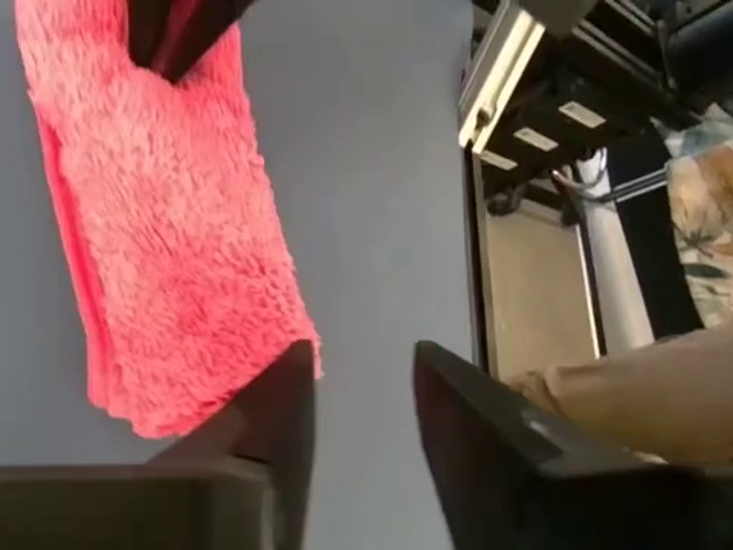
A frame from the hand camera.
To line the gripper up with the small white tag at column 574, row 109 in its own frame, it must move 0.050 m up.
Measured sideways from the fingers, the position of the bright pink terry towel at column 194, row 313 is 0.049 m to the left.
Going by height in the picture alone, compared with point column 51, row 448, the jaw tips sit higher.
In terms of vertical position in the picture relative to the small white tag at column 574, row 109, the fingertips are further down.
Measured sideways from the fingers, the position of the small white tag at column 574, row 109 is 0.202 m to the right.
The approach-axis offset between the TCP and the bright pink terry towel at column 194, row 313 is 0.045 m.
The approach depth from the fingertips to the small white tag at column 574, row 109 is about 0.338 m.
